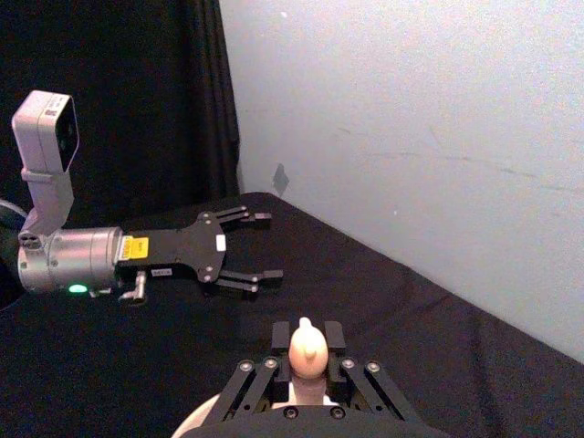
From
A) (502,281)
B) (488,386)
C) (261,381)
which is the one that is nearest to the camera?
(261,381)

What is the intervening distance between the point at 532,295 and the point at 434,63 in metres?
0.286

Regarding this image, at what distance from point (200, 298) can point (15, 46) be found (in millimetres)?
644

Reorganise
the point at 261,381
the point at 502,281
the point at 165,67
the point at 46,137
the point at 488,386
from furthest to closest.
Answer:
the point at 165,67 > the point at 502,281 > the point at 488,386 > the point at 46,137 > the point at 261,381

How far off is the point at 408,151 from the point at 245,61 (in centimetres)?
48.5

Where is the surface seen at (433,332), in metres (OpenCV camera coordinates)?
(0.164, 0.129, 0.407)

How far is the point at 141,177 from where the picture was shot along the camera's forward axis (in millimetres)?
889

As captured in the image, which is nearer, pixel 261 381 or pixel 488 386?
pixel 261 381

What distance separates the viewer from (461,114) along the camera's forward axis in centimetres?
40.9

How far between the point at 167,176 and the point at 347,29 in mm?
587

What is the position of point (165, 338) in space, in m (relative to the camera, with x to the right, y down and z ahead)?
(-0.146, 0.139, 0.418)

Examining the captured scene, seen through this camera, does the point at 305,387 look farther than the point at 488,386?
No

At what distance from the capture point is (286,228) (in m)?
0.680

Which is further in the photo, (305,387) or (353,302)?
(353,302)

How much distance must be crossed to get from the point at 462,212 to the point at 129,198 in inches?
29.87

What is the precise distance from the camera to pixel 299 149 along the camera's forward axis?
709 millimetres

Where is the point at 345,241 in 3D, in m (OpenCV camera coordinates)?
(0.095, 0.038, 0.618)

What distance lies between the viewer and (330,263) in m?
0.556

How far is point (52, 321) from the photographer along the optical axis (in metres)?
0.449

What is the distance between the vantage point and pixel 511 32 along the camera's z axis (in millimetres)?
344

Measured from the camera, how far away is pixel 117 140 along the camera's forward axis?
2.739 feet

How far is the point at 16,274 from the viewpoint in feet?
0.976

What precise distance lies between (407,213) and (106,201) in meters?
0.704
